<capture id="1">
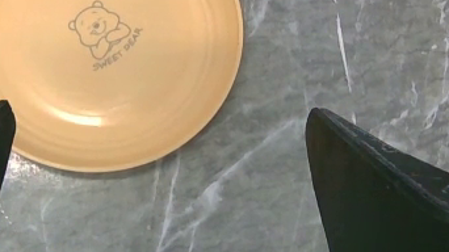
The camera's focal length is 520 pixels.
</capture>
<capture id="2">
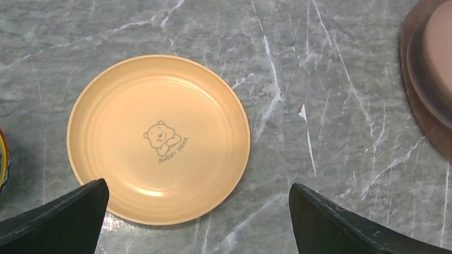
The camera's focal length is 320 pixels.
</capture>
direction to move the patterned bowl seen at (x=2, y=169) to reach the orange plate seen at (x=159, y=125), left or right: right
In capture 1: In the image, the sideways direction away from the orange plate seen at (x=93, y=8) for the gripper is right.
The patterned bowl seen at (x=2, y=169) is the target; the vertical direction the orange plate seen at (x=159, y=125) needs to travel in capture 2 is down.
